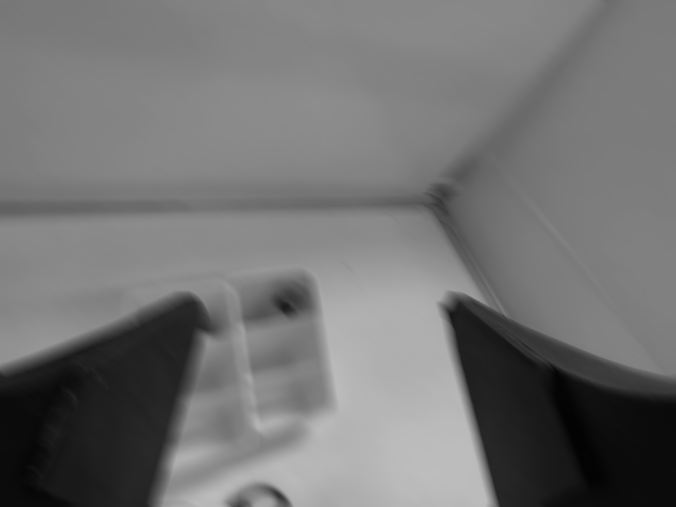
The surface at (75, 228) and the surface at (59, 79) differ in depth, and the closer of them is the surface at (59, 79).
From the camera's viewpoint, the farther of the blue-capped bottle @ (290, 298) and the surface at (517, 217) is the surface at (517, 217).
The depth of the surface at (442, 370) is twenty-five inches.
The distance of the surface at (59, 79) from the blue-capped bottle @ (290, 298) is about thirteen inches.
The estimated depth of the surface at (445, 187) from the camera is thirty-seven inches.
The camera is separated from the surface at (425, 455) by twenty-two inches.
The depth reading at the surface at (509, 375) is four inches.
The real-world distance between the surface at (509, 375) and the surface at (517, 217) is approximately thirty-one inches.
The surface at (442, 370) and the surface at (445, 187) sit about eighteen inches from each other.
